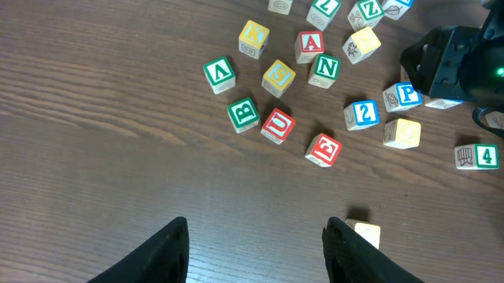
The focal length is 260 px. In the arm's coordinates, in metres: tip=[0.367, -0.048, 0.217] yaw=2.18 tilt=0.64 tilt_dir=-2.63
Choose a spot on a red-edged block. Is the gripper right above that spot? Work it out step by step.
Red-edged block: pixel (279, 125)
Spot straight below the gripper: (239, 201)
Gap right in the picture: about 0.044 m
Gap up in the picture: about 0.090 m
Picture right, in the arm's axes = (cos(yaw), sin(yaw)) = (cos(2.18), sin(2.18)) = (-0.572, 0.820)
Picture up, in the arm's axes = (-sin(yaw), cos(yaw)) = (-0.820, -0.572)
Move = gap right * picture right + gap up * picture up = 0.044 * (-0.572, 0.820) + 0.090 * (-0.820, -0.572) = (-0.099, -0.015) m
New position = tip + move = (0.367, -0.048) + (-0.099, -0.015) = (0.268, -0.063) m
Length of the move = sqrt((-0.099)^2 + (-0.015)^2) = 0.100 m
Lined up (within 0.02 m)? 0.100 >= 0.02, so no
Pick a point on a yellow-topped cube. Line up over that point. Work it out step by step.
Yellow-topped cube: pixel (253, 40)
Spot straight below the gripper: (239, 201)
Gap right in the picture: about 0.012 m
Gap up in the picture: about 0.196 m
Picture right, in the arm's axes = (cos(yaw), sin(yaw)) = (cos(2.18), sin(2.18)) = (-0.572, 0.820)
Picture up, in the arm's axes = (-sin(yaw), cos(yaw)) = (-0.820, -0.572)
Move = gap right * picture right + gap up * picture up = 0.012 * (-0.572, 0.820) + 0.196 * (-0.820, -0.572) = (-0.168, -0.102) m
New position = tip + move = (0.367, -0.048) + (-0.168, -0.102) = (0.199, -0.150) m
Length of the move = sqrt((-0.168)^2 + (-0.102)^2) = 0.197 m
Lined up already (within 0.02 m)? 0.197 >= 0.02, so no
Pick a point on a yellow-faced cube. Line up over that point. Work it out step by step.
Yellow-faced cube: pixel (279, 75)
Spot straight below the gripper: (239, 201)
Gap right in the picture: about 0.044 m
Gap up in the picture: about 0.151 m
Picture right, in the arm's axes = (cos(yaw), sin(yaw)) = (cos(2.18), sin(2.18)) = (-0.572, 0.820)
Picture up, in the arm's axes = (-sin(yaw), cos(yaw)) = (-0.820, -0.572)
Move = gap right * picture right + gap up * picture up = 0.044 * (-0.572, 0.820) + 0.151 * (-0.820, -0.572) = (-0.149, -0.050) m
New position = tip + move = (0.367, -0.048) + (-0.149, -0.050) = (0.218, -0.098) m
Length of the move = sqrt((-0.149)^2 + (-0.050)^2) = 0.157 m
Lined up already (within 0.02 m)? 0.157 >= 0.02, so no
